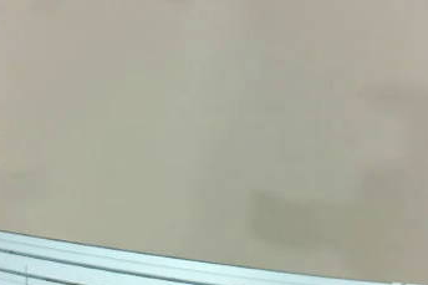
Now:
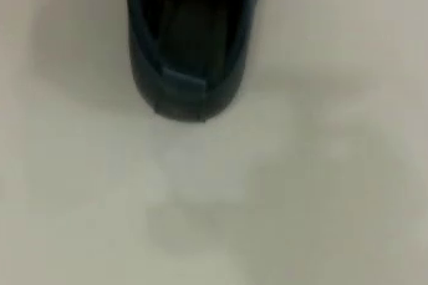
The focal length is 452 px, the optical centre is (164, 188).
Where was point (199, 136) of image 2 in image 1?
out of view
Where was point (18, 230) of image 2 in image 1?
[27, 27]
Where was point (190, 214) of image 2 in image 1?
out of view
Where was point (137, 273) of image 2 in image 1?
[119, 47]
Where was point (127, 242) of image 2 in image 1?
[111, 21]
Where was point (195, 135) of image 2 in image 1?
out of view
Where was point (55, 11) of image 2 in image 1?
out of view
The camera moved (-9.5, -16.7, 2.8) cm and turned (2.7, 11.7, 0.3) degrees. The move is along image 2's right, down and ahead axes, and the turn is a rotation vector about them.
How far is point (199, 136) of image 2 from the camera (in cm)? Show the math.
Same point in image 1: out of view, so can't triangulate
Depth ≈ 32.3 cm
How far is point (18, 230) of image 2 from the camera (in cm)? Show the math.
Same point in image 1: (27, 27)
Lens distortion: too large to triangulate
Depth ≈ 34.3 cm
